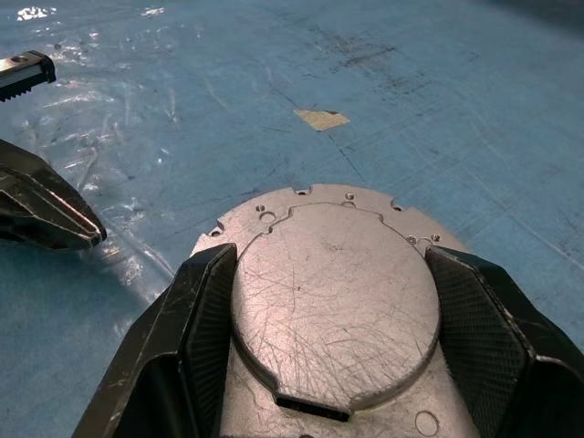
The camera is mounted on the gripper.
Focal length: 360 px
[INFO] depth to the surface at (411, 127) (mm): 222
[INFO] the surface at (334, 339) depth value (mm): 83
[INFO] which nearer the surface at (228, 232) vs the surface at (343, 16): surface at (228, 232)
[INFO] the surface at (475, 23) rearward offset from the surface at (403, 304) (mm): 251
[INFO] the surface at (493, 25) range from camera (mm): 338
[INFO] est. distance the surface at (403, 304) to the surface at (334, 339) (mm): 20
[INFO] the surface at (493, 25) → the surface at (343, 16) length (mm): 143
